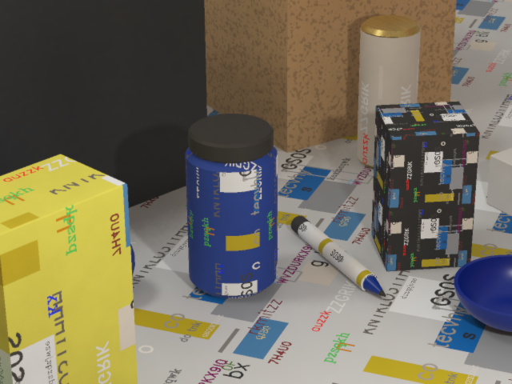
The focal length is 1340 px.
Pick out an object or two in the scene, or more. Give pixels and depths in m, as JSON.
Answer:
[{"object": "can", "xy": [385, 73], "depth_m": 1.181}, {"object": "marker", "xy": [337, 255], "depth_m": 1.051}]

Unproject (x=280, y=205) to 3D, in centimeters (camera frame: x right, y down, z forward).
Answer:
(2.1, 1.1, 116.2)

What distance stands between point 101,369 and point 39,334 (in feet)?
0.204

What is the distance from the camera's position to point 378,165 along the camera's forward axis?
3.480ft

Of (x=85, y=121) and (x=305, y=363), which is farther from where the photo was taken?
(x=85, y=121)

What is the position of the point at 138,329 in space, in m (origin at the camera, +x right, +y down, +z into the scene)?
(-0.086, 0.100, 0.977)

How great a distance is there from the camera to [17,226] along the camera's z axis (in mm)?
749

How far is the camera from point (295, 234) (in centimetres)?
111.1

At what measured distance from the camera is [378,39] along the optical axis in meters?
1.170

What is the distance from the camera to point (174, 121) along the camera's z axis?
3.820 feet

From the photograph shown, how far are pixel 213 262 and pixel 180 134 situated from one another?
20.5cm

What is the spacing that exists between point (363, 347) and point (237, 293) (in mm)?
112

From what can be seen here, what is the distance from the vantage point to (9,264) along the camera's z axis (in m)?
0.752

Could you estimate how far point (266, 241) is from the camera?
3.289 feet

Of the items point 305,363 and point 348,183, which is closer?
point 305,363

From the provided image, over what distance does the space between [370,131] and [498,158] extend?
0.424 feet

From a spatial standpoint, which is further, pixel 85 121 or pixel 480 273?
pixel 85 121

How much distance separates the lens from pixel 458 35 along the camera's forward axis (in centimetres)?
156.8
